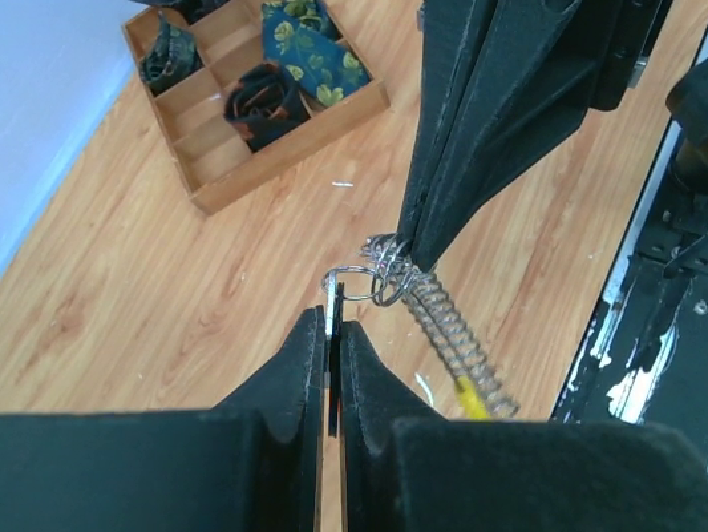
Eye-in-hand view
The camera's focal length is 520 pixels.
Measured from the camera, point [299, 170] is 62.8 cm away.
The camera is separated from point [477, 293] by 52.2 cm.
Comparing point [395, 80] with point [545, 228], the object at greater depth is point [395, 80].
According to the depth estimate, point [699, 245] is 47.3 cm from the camera.
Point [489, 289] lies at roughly 52.0 cm from the camera.
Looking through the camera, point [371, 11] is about 68.6 cm away.
